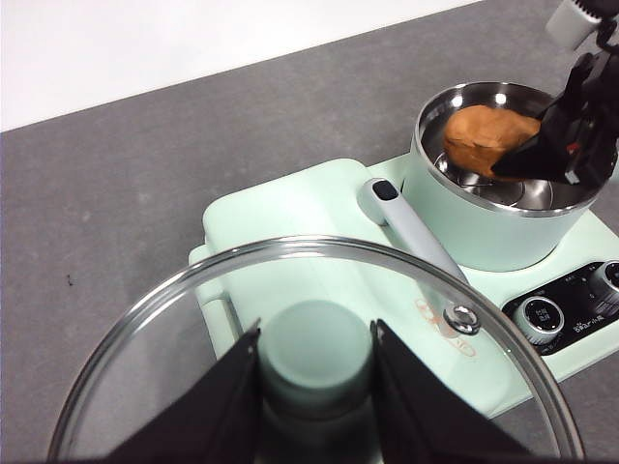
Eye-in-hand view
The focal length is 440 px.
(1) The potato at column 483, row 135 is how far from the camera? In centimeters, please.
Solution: It's 38.3 cm away.
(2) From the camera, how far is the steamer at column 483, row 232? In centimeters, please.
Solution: Somewhere near 35.1 cm.
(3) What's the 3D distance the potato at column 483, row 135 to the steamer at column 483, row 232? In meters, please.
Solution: My estimate is 0.091 m.
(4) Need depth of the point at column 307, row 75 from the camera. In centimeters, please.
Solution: 66.3 cm, roughly.
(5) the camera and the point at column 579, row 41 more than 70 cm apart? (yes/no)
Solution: no
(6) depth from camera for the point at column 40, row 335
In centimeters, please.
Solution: I'd estimate 41.6 cm.
